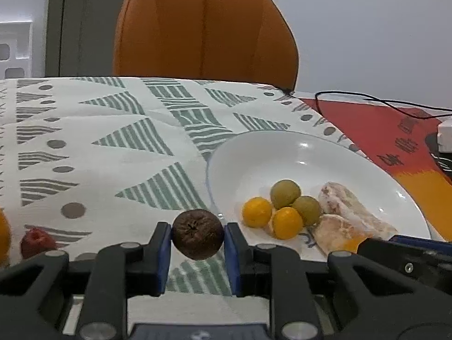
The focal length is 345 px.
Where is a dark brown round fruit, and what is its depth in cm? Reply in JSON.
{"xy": [197, 232], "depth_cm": 13.9}
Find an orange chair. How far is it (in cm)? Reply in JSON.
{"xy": [203, 24], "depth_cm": 78.5}
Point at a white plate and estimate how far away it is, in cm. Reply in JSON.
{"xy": [296, 143], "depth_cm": 35.1}
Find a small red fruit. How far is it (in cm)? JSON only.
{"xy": [37, 243], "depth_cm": 19.7}
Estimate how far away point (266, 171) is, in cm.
32.8
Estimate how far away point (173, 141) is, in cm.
36.4
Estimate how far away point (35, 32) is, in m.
1.436
